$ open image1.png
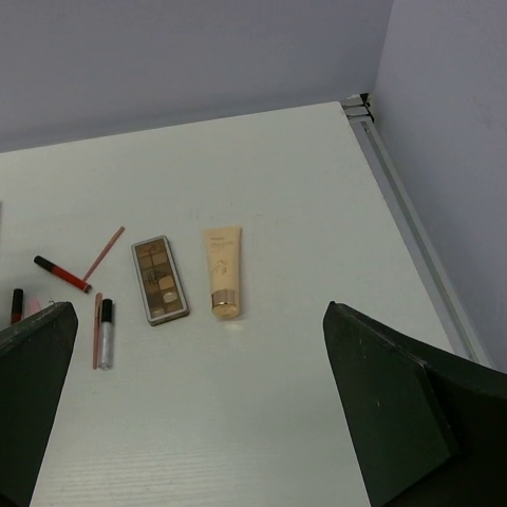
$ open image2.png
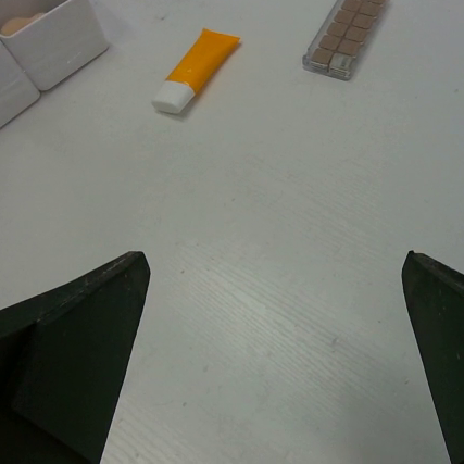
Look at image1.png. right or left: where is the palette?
left

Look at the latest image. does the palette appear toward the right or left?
right

